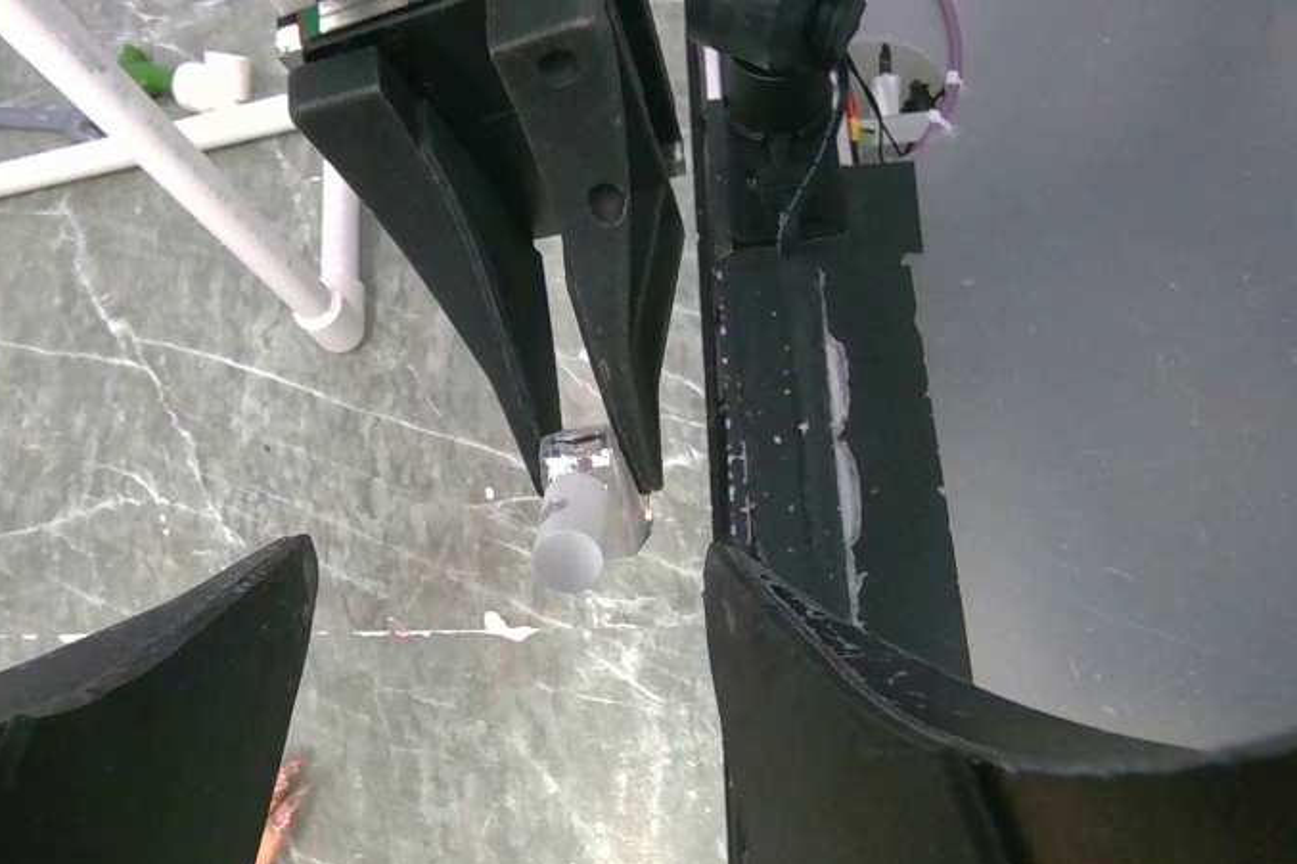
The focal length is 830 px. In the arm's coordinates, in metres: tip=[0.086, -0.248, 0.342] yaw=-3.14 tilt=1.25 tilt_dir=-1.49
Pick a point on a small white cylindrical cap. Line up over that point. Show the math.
Small white cylindrical cap: at (577, 506)
Going straight down, the gripper lands at: (547, 595)
Gap right in the picture ≈ 0.007 m
Gap up in the picture ≈ 0.019 m
Picture right, in the arm's axes = (cos(yaw), sin(yaw)) = (cos(-3.14), sin(-3.14)) = (-1.000, -0.002)
Picture up, in the arm's axes = (-sin(yaw), cos(yaw)) = (0.002, -1.000)
Move = gap right · picture right + gap up · picture up = 0.007 · (-1.000, -0.002) + 0.019 · (0.002, -1.000) = (-0.007, -0.019) m
New position = tip + move = (0.086, -0.248) + (-0.007, -0.019) = (0.079, -0.267) m
Distance to move = √((-0.007)² + (-0.019)²) = 0.02025 m
Lined up before the move (within 0.02 m)? 0.02025 ≥ 0.02, so no
